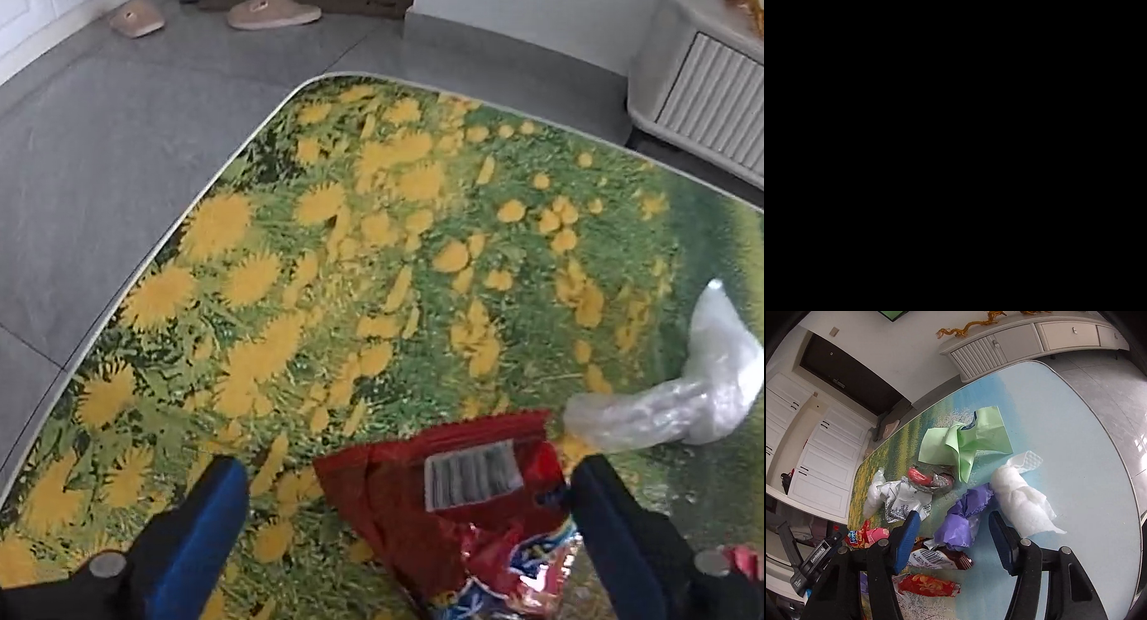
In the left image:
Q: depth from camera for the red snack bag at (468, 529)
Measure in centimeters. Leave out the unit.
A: 10.8
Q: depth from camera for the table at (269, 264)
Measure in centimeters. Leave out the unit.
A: 21.3
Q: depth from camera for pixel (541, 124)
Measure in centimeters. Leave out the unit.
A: 28.0
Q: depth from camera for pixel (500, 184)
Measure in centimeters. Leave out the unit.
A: 24.7
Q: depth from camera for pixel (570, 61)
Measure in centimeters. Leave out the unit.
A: 111.9
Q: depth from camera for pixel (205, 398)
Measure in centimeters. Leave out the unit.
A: 17.7
